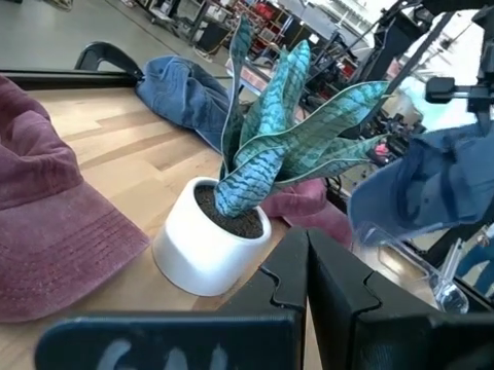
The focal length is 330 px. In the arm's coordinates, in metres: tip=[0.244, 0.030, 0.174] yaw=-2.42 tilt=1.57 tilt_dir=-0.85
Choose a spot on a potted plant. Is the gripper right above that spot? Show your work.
Potted plant: at (258, 176)
Going straight down, the gripper lands: below the picture
Error right in the picture: about -0.006 m
Error up in the picture: about 0.168 m
Picture right, in the arm's axes = (cos(yaw), sin(yaw)) = (cos(-2.42), sin(-2.42)) = (-0.751, -0.661)
Picture up, in the arm's axes = (-sin(yaw), cos(yaw)) = (0.661, -0.751)
Move = error right * picture right + error up * picture up = -0.006 * (-0.751, -0.661) + 0.168 * (0.661, -0.751) = (0.116, -0.122) m
Target = tip + move = (0.244, 0.030) + (0.116, -0.122) = (0.360, -0.092) m
Distance to move = sqrt(0.116^2 + (-0.122)^2) = 0.168 m
Lined up (within 0.02 m)? 0.168 >= 0.02, so no
